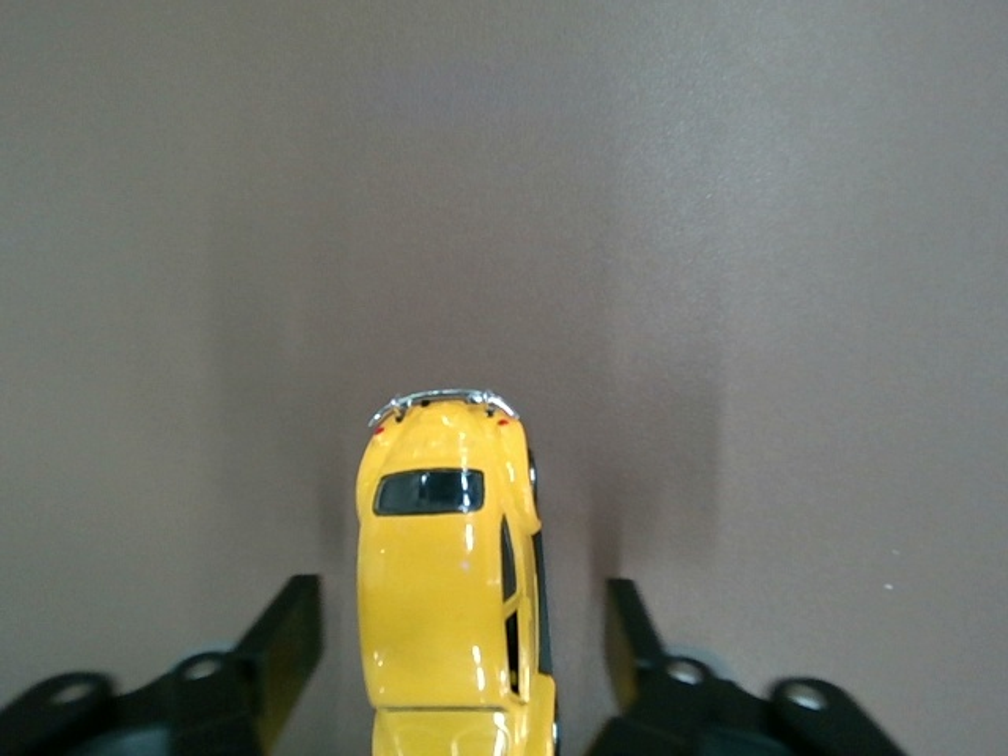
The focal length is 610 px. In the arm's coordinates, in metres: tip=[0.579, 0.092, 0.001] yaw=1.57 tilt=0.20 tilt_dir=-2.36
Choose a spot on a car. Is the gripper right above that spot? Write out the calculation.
Car: pixel (449, 585)
Spot straight below the gripper: (467, 602)
Offset right in the picture ~ 0.005 m (as if seen from straight overhead; perspective puts the point's pixel left of the landing spot)
Offset up in the picture ~ 0.017 m
Picture right, in the arm's axes = (cos(yaw), sin(yaw)) = (cos(1.57), sin(1.57)) = (0.001, 1.000)
Picture up, in the arm's axes = (-sin(yaw), cos(yaw)) = (-1.000, 0.001)
Move = offset right * picture right + offset up * picture up = 0.005 * (0.001, 1.000) + 0.017 * (-1.000, 0.001) = (-0.017, 0.005) m
Target = tip + move = (0.579, 0.092) + (-0.017, 0.005) = (0.562, 0.097) m
Distance to move = sqrt((-0.017)**2 + 0.005**2) = 0.018 m
Lined up (within 0.02 m)? 0.018 < 0.02, so yes
